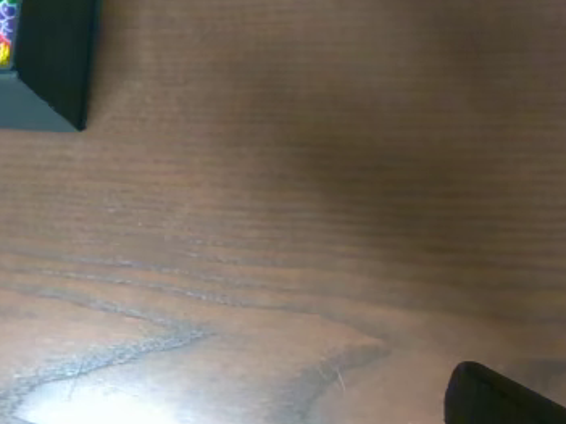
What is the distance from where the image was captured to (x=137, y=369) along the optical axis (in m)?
0.241

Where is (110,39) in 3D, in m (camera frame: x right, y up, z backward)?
(-0.091, 0.092, -0.265)

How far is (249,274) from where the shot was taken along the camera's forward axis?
0.825 feet

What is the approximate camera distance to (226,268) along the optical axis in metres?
0.251

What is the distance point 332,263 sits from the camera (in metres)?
0.255

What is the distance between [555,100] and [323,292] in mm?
142

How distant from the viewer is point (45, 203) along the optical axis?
0.250 metres

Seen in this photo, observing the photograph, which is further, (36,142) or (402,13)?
(402,13)

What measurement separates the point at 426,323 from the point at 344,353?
0.040 metres

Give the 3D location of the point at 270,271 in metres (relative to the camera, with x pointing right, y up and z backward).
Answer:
(-0.007, -0.028, -0.252)

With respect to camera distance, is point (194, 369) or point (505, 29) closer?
point (194, 369)

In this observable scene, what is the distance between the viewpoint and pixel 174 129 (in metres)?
0.260

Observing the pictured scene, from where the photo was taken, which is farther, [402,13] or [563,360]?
[402,13]

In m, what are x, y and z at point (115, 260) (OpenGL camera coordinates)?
(-0.083, -0.024, -0.248)

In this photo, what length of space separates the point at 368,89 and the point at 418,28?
0.132ft

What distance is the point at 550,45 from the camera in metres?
0.277

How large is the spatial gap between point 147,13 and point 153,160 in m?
0.080

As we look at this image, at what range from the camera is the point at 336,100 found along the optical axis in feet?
0.876

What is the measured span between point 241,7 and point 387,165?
0.361ft

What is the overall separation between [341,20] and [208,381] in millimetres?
190

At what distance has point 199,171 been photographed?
25.8 centimetres
